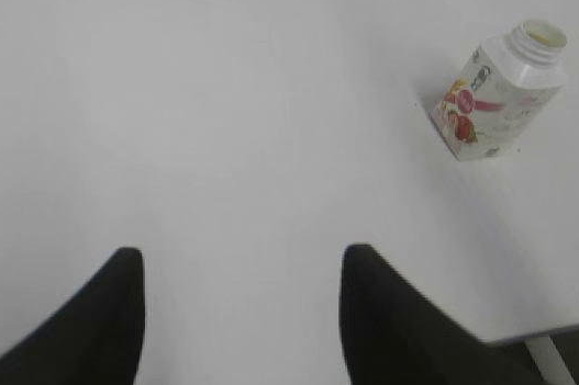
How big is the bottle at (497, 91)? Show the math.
Physical size ~ 12.7 cm
Endpoints: (449, 146), (555, 27)
Size in pixels = sqrt((555 - 449)**2 + (146 - 27)**2) = 159 px
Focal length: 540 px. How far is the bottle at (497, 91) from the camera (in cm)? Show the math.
Distance from the camera = focal length * physical size / size in pixels = 540 * 12.7 / 159 = 43.1 cm
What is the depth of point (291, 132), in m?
0.484
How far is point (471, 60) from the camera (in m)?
0.451
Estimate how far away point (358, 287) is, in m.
0.108
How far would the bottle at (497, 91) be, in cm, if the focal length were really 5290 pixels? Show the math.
Distance from the camera = focal length * physical size / size in pixels = 5290 * 12.7 / 159 = 422.5 cm
